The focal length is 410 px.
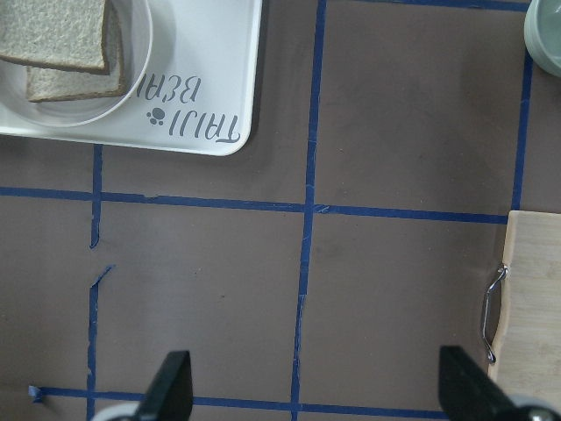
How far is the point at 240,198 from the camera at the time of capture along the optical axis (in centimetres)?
46.6

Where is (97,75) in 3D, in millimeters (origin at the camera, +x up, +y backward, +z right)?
(146, -442, -200)

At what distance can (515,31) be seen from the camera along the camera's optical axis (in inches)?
17.73

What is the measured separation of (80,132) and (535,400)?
60.2 centimetres

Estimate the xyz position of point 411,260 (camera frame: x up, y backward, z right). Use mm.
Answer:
(-57, -470, 149)

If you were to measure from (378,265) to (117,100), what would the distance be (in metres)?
0.349

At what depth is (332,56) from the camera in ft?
1.490

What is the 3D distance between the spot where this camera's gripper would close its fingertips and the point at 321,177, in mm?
320

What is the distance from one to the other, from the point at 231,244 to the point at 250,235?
0.077 ft

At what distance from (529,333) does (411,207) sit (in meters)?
0.194

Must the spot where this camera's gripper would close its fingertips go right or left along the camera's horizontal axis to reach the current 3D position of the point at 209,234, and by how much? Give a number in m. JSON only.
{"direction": "left", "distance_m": 0.095}

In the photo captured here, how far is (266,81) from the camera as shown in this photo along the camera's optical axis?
17.97 inches

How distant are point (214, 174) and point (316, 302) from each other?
7.40 inches

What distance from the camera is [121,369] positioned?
0.479m

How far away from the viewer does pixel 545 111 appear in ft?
1.497

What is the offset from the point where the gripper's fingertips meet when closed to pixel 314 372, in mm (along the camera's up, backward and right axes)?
(-133, -320, 26)

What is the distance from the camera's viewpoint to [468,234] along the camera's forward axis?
0.467 m

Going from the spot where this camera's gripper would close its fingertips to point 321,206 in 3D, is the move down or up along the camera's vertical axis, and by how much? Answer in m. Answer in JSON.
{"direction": "up", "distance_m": 0.062}

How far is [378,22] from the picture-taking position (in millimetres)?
451

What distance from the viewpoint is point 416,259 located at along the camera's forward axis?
47.0 cm

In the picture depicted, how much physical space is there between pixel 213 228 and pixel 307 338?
0.555 feet

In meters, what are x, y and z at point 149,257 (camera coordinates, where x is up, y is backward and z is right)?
(-0.054, -0.468, -0.152)
